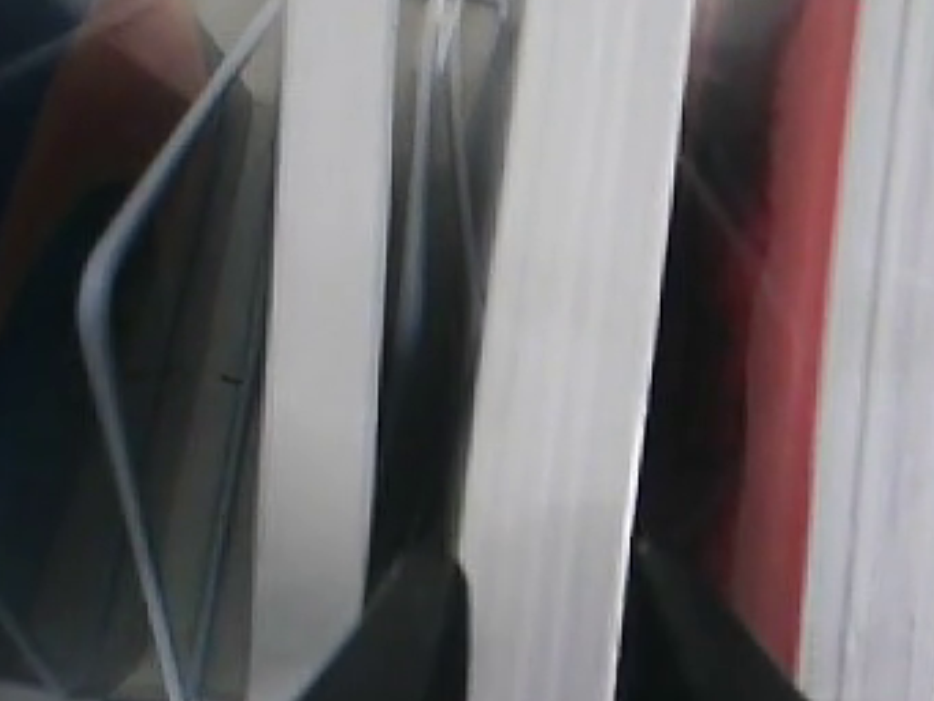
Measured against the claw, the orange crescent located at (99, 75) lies left.
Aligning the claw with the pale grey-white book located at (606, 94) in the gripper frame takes 6 millimetres right and 42 millimetres up.
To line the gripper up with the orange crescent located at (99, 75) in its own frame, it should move 70 millimetres left and 28 millimetres up.
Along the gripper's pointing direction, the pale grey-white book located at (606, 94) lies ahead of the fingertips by 35 millimetres.
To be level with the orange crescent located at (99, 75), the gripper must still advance 110 millimetres.
